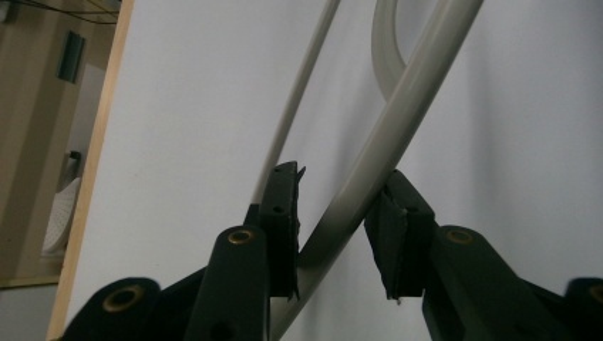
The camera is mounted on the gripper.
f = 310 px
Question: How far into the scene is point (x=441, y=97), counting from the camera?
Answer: Along the camera's viewing axis, point (x=441, y=97) is 17.6 centimeters out.

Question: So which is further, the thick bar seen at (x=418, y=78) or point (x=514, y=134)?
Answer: Of the thick bar seen at (x=418, y=78) and point (x=514, y=134), the more remote from the camera is point (x=514, y=134).

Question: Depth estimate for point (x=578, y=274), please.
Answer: From where the picture was taken, point (x=578, y=274) is about 13.0 centimeters away.

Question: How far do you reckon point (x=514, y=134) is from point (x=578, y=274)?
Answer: The Euclidean distance from point (x=514, y=134) to point (x=578, y=274) measures 6.8 centimeters.

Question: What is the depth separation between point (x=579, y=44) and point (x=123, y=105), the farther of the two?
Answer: The camera's distance to point (x=123, y=105) is greater than its distance to point (x=579, y=44) by 24.7 centimeters.

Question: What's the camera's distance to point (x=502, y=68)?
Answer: Point (x=502, y=68) lies at roughly 16.2 centimeters from the camera.

